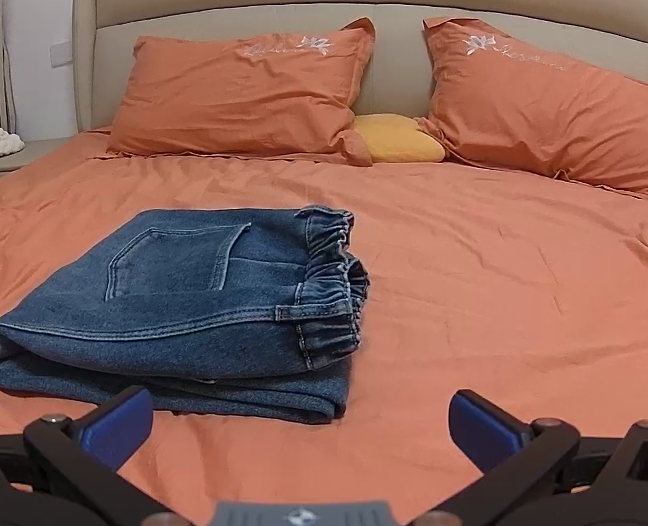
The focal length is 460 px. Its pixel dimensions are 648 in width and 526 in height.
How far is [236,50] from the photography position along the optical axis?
1017 millimetres

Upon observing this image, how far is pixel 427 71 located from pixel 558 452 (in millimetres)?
1162

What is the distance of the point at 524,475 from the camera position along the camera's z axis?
0.068 meters

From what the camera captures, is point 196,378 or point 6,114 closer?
point 196,378

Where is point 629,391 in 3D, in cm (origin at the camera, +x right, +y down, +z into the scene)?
(28.8, 11.7, 35.0)

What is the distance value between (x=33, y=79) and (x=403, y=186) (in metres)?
1.603

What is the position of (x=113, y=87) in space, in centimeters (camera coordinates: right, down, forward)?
(-67.4, -57.4, 129.7)

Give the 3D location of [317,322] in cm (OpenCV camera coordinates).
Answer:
(-0.4, 4.3, 32.8)

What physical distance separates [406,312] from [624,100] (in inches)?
35.36

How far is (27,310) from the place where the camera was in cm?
34.6

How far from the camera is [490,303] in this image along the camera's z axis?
1.605ft

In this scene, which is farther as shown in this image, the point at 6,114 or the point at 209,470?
the point at 6,114

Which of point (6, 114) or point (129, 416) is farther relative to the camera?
point (6, 114)

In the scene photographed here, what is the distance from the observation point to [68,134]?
155.7 centimetres

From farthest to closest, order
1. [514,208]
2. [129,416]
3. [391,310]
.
[514,208] → [391,310] → [129,416]

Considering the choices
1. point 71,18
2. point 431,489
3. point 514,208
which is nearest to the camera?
point 431,489

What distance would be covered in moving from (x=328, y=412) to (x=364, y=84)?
1.002 metres

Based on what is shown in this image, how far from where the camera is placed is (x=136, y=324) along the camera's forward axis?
33.9cm

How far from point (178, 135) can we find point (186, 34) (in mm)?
441

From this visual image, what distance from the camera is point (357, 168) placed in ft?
2.995

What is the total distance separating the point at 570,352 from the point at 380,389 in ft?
0.673

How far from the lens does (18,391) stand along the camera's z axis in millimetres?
329

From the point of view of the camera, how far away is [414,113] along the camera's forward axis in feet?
3.737
